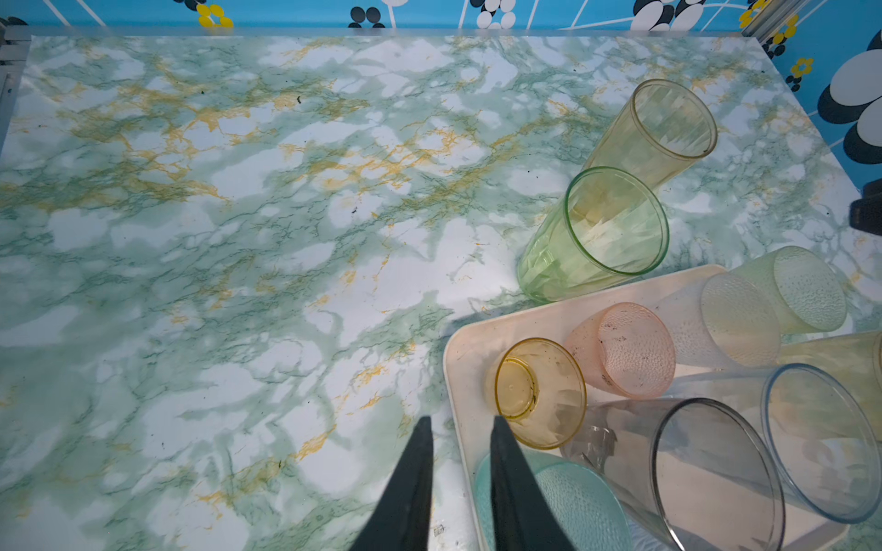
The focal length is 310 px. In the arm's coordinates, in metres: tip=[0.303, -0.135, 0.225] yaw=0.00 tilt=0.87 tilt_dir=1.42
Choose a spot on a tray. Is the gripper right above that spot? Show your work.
Tray: pixel (476, 345)
Going straight down, the gripper lands at: (417, 406)
Gap right in the image: about 0.056 m
Gap up in the image: about 0.053 m
Image right, in the arm's axes = (cos(yaw), sin(yaw)) = (cos(0.00), sin(0.00)) = (1.000, 0.000)
Image up, in the arm's axes = (-sin(yaw), cos(yaw)) = (0.000, 1.000)
Move = gap right * image right + gap up * image up = 0.056 * (1.000, 0.000) + 0.053 * (0.000, 1.000) = (0.056, 0.053) m
Target = tip + move = (0.303, -0.135) + (0.056, 0.053) = (0.359, -0.082) m
Length of the move = sqrt(0.056^2 + 0.053^2) = 0.077 m
Lined up (within 0.02 m)? 0.077 >= 0.02, so no
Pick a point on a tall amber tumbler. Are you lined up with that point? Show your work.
Tall amber tumbler: pixel (684, 127)
Going straight down, the gripper lands at: (417, 406)
Gap right in the image: about 0.236 m
Gap up in the image: about 0.230 m
Image right, in the arm's axes = (cos(yaw), sin(yaw)) = (cos(0.00), sin(0.00)) = (1.000, 0.000)
Image up, in the arm's axes = (-sin(yaw), cos(yaw)) = (0.000, 1.000)
Move = gap right * image right + gap up * image up = 0.236 * (1.000, 0.000) + 0.230 * (0.000, 1.000) = (0.236, 0.230) m
Target = tip + move = (0.303, -0.135) + (0.236, 0.230) = (0.539, 0.095) m
Length of the move = sqrt(0.236^2 + 0.230^2) = 0.330 m
Lined up (within 0.02 m)? 0.330 >= 0.02, so no
